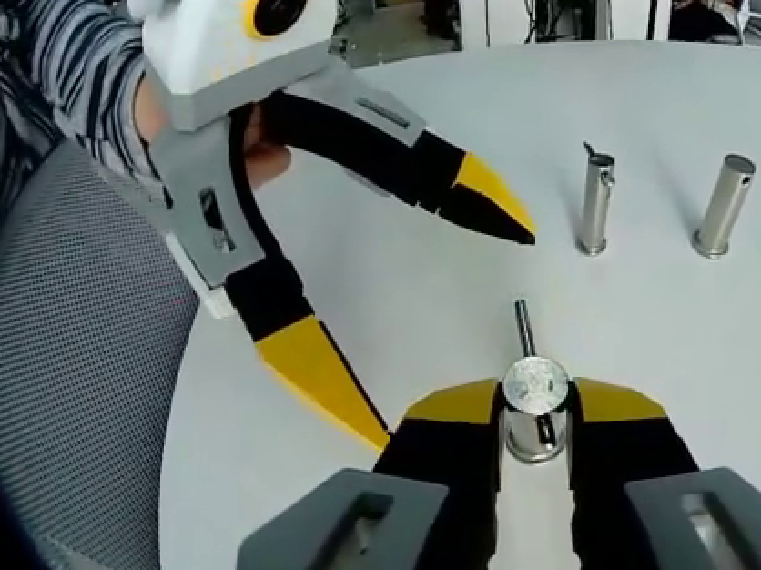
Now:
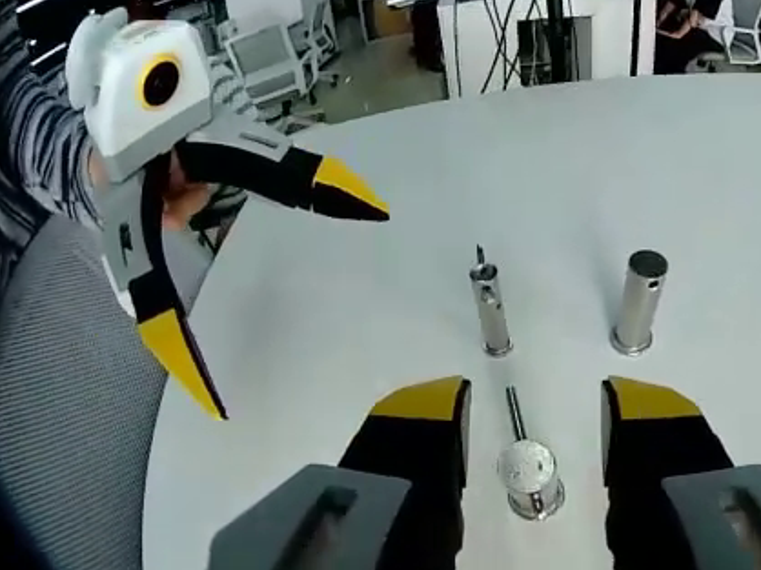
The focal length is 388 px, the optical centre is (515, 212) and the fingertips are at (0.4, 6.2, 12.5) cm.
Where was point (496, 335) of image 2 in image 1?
[596, 230]
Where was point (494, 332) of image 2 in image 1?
[597, 225]
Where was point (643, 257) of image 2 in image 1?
[734, 159]
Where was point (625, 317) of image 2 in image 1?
[709, 219]
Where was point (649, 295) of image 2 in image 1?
[739, 191]
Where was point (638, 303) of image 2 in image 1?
[727, 200]
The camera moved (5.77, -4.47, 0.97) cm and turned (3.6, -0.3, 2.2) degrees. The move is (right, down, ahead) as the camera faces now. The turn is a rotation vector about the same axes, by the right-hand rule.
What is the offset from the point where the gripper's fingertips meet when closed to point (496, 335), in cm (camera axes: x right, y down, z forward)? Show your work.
In image 1: (596, 230)
Lens distortion: small
With the camera's turn undone = (596, 230) rotated by (-3.6, 0.3, -2.2) degrees = (600, 251)
Disparity in x = 600 − 496 = 104 px
Pixels from centre = 600 − 515 = 85 px
Depth = (focal length × move right − pixels from centre × move ahead) ÷ disparity = (388 × 5.77 − 85 × 0.97) ÷ 104 = (2238.76 − 82.45) ÷ 104 = 2156.31 ÷ 104 = 20.7 cm
Right of the camera ≈ -1.1 cm
Down from the camera ≈ 6.9 cm
Offset = (right, down, depth) − fingertips = (-1.1, 6.9, 20.7) − (0.4, 6.2, 12.5) = (-1.5, 0.7, 8.2) cm
Between the fingers? no
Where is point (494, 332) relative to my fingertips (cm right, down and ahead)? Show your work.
In image 1: (597, 225)
Lens distortion: small
With the camera's turn undone = (597, 225) rotated by (-3.6, 0.3, -2.2) degrees = (600, 246)
Disparity in x = 600 − 494 = 106 px
Pixels from centre = 600 − 515 = 85 px
Depth = (focal length × move right − pixels from centre × move ahead) ÷ disparity = (388 × 5.77 − 85 × 0.97) ÷ 106 = (2238.76 − 82.45) ÷ 106 = 2156.31 ÷ 106 = 20.3 cm
Right of the camera ≈ -1.1 cm
Down from the camera ≈ 6.5 cm
Offset = (right, down, depth) − fingertips = (-1.1, 6.5, 20.3) − (0.4, 6.2, 12.5) = (-1.5, 0.3, 7.8) cm
Between the fingers? no
